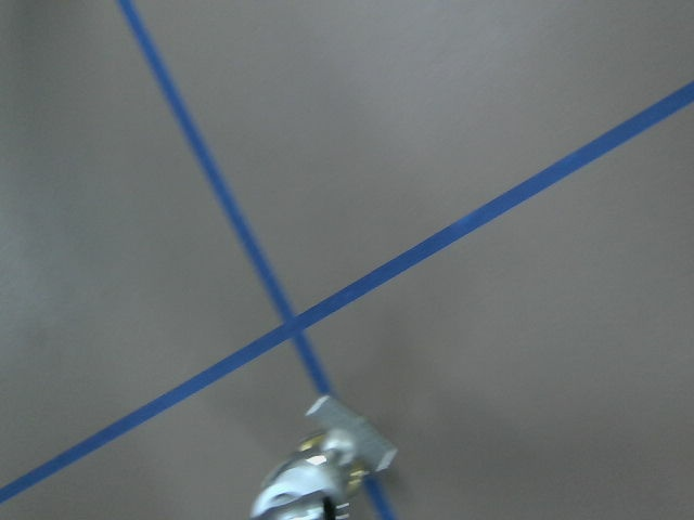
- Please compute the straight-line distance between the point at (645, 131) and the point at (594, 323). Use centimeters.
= 11.2
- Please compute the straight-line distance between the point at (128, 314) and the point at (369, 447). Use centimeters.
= 19.9
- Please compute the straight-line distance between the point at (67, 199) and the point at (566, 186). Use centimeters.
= 34.1
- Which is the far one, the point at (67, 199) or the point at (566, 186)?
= point at (67, 199)
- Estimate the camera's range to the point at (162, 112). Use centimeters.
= 35.0
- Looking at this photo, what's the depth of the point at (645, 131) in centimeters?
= 28.1
